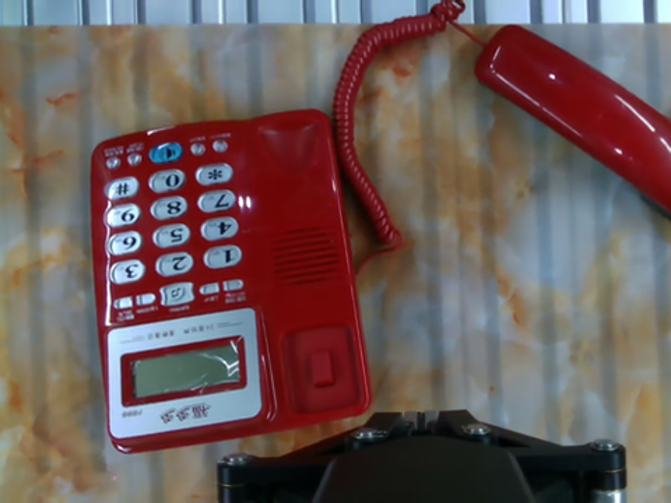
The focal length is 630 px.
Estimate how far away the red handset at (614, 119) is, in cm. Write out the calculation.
Physical span ≈ 4.6 cm
Edge pixels: (590, 154), (633, 94)
Span in pixels = √((633 - 590)² + (154 - 94)²) = 74 px
Depth = focal length · physical span / span in pixels = 630 · 4.6 / 74 = 39.2 cm
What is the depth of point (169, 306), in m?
0.397
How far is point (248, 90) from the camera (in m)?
0.448
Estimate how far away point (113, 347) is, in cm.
39.4
